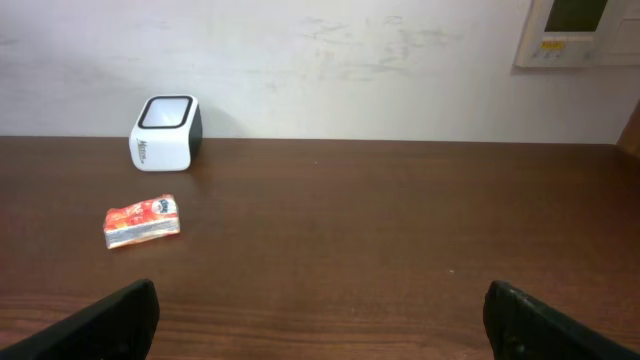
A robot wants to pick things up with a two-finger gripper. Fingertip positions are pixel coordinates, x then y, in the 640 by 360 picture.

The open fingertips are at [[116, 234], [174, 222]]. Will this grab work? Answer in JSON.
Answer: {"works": false, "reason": "too_narrow"}

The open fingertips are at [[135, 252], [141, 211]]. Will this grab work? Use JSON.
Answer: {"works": true}

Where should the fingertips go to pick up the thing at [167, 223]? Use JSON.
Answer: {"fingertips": [[103, 237], [185, 220]]}

